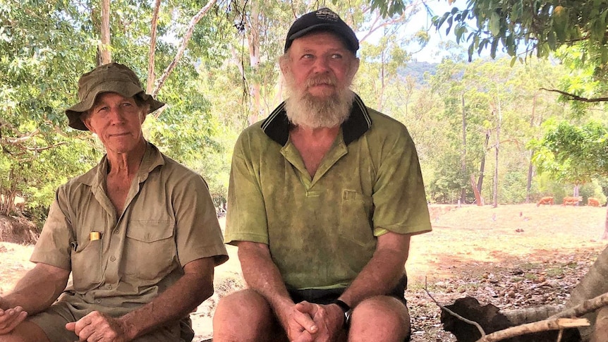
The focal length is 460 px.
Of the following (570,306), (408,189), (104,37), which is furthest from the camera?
(104,37)

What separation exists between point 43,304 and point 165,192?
70cm

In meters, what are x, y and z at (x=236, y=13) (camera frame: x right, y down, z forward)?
(-0.63, -1.48, 4.30)

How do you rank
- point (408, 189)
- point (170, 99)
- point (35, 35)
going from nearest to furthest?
point (408, 189)
point (35, 35)
point (170, 99)

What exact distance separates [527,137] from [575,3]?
7.38 metres

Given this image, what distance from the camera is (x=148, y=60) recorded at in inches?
309

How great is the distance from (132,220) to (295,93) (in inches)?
36.0

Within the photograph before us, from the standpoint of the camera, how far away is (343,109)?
6.37 feet

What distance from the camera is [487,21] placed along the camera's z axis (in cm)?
262

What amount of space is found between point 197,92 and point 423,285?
5.51 m

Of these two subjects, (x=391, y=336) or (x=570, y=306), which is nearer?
(x=391, y=336)

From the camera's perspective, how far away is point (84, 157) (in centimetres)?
876

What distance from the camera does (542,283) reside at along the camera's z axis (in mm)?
6082

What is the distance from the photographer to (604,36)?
3.04 m

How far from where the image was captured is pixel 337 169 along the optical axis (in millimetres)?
1874

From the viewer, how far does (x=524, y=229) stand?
939cm

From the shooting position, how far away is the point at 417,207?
1.83 m

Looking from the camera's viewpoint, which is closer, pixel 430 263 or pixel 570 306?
pixel 570 306

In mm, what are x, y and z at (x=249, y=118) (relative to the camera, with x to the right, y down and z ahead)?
(-1209, -1154, 10164)

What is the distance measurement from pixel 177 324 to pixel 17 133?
23.0ft

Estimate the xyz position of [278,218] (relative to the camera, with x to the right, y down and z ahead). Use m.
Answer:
(-0.10, 0.20, 1.87)

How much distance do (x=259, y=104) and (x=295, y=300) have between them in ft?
27.4

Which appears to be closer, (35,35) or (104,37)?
(35,35)
